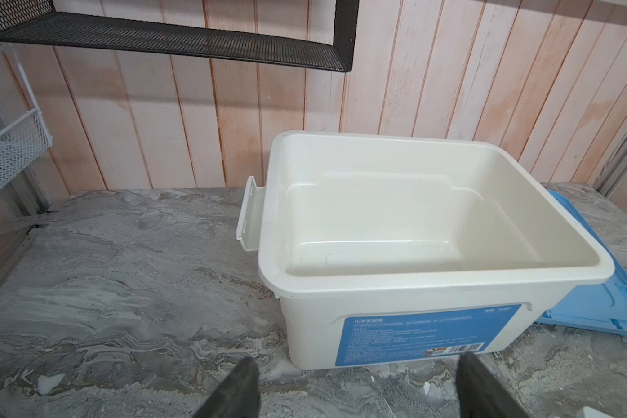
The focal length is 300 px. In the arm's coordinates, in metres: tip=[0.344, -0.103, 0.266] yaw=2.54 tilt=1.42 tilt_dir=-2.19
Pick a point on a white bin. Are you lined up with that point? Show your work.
White bin: pixel (417, 246)
Spot straight below the gripper: below the image
Error right in the image ~ 0.138 m
Error up in the image ~ 0.319 m
Image right, in the arm's axes = (cos(yaw), sin(yaw)) = (cos(2.54), sin(2.54)) = (-0.824, 0.566)
Image up, in the arm's axes = (-sin(yaw), cos(yaw)) = (-0.566, -0.824)
Move = error right * image right + error up * image up = 0.138 * (-0.824, 0.566) + 0.319 * (-0.566, -0.824) = (-0.294, -0.185) m
New position = tip + move = (0.344, -0.103) + (-0.294, -0.185) = (0.050, -0.288) m
Distance to move = sqrt((-0.294)**2 + (-0.185)**2) = 0.347 m
Lined up (within 0.02 m)? 0.347 >= 0.02, so no
